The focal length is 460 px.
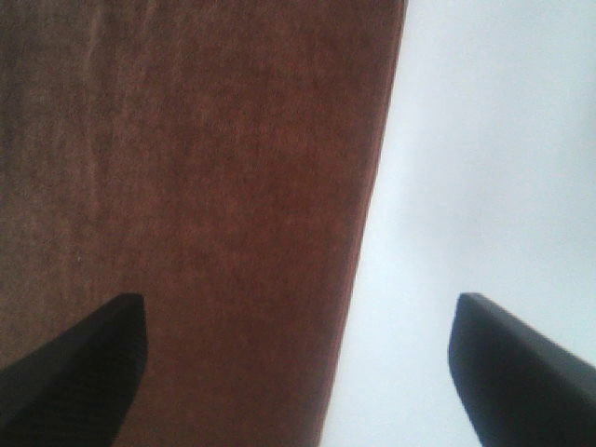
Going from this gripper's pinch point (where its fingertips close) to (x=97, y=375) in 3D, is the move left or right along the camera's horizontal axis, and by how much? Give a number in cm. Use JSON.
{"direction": "left", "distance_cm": 4.0}

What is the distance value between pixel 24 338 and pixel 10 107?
0.177 m

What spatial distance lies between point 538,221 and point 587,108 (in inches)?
2.18

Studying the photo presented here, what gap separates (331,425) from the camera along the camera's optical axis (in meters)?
0.276

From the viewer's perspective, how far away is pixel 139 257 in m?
0.318

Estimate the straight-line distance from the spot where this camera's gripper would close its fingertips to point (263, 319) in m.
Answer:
0.172

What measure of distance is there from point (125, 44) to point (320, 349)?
0.757 feet

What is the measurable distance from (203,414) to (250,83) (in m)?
0.216

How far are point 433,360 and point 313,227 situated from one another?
96mm

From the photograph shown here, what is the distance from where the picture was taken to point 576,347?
0.738 feet

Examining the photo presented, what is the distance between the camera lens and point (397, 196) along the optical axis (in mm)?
250

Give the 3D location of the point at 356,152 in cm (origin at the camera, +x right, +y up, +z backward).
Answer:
(3.2, 3.0, -25.5)

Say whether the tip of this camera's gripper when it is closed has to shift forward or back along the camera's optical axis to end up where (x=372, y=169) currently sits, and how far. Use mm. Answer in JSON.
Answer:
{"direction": "forward", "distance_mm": 133}

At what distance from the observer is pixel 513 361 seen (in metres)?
0.092

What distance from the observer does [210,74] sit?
28.5 cm

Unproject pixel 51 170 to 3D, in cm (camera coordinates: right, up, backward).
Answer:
(-17.9, 2.7, -34.2)

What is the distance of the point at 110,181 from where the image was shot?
0.322 meters

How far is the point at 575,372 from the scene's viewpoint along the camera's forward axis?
0.269 feet

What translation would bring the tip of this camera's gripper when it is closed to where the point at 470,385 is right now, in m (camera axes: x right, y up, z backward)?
(0.040, -0.010, 0.011)

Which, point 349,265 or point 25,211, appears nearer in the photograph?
point 349,265

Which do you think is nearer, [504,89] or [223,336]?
[504,89]

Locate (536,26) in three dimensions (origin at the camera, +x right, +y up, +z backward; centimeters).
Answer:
(11.1, 8.5, -22.0)

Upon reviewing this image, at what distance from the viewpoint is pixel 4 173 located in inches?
14.17

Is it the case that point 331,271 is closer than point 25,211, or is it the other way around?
point 331,271

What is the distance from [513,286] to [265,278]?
13.6cm
